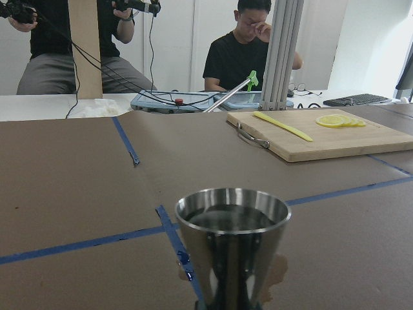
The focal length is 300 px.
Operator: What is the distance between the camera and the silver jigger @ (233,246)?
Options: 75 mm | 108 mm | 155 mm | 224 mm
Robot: 108 mm
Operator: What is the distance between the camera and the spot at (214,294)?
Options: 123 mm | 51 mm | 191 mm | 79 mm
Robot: 123 mm
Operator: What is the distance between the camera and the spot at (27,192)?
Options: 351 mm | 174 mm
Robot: 351 mm
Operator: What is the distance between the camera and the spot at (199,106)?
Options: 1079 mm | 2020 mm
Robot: 1079 mm
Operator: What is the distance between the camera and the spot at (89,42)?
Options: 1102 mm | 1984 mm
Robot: 1102 mm
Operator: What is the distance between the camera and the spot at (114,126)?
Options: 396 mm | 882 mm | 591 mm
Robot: 591 mm
